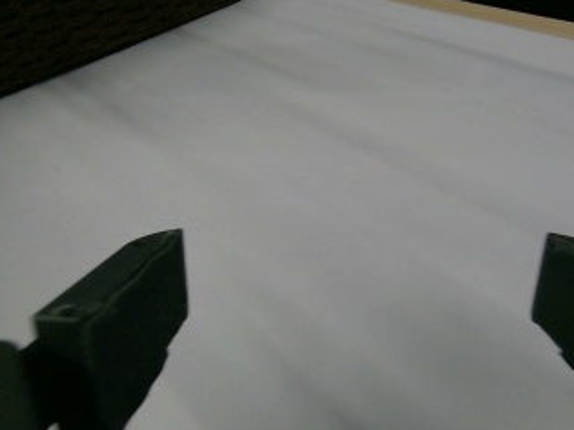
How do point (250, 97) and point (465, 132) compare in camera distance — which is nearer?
point (465, 132)

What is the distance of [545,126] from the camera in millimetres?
251

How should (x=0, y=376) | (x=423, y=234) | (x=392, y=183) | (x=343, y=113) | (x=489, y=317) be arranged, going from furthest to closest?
(x=343, y=113), (x=392, y=183), (x=423, y=234), (x=489, y=317), (x=0, y=376)

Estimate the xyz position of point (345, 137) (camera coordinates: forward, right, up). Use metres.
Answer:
(0.269, 0.040, 0.053)

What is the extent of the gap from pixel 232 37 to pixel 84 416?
0.41 meters

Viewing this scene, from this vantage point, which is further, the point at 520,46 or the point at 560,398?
the point at 520,46

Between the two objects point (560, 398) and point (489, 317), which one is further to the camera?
point (489, 317)

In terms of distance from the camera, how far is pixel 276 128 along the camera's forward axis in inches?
11.32

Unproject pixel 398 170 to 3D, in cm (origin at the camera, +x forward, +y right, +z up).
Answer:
(24.0, 6.9, 2.8)

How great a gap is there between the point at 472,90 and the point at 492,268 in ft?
0.56

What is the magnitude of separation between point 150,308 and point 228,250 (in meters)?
0.14

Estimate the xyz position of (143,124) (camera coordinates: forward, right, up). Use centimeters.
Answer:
(31.3, -10.9, 6.9)

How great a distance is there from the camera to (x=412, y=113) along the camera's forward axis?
0.919 ft

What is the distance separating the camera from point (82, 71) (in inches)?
15.27

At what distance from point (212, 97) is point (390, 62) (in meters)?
0.15

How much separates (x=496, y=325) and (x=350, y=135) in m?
0.16

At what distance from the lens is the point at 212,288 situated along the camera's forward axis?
0.20m

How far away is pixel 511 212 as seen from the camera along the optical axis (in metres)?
0.20

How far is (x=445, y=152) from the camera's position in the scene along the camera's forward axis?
24.6 centimetres

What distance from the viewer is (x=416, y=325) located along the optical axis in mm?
168

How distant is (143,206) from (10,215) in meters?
0.09

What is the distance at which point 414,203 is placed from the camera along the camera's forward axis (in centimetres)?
21.9

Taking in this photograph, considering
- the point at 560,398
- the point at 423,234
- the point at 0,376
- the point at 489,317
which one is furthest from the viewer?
the point at 423,234
